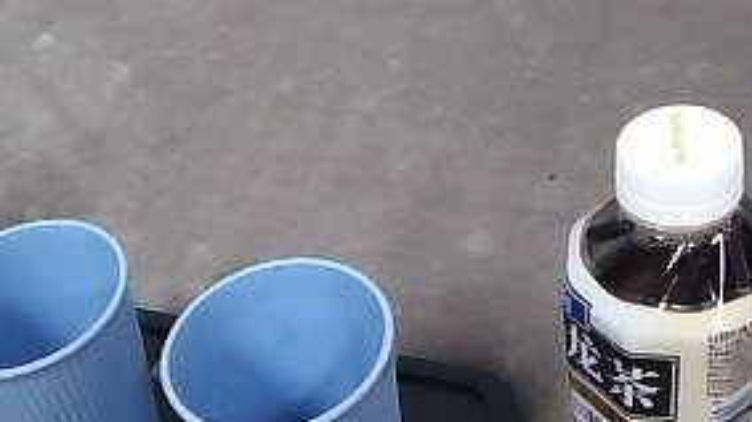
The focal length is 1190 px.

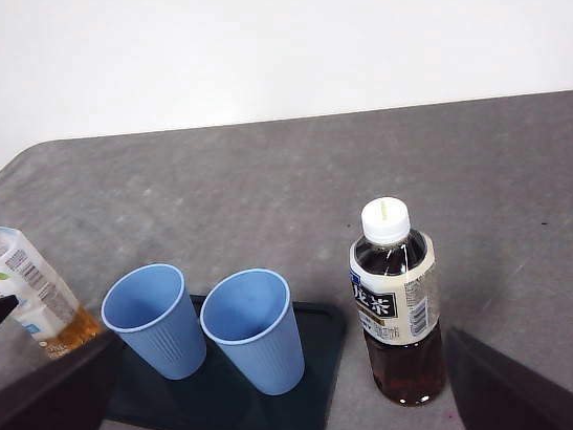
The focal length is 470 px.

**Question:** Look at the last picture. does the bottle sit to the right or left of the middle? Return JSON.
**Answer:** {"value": "right"}

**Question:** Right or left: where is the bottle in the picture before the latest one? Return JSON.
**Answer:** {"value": "right"}

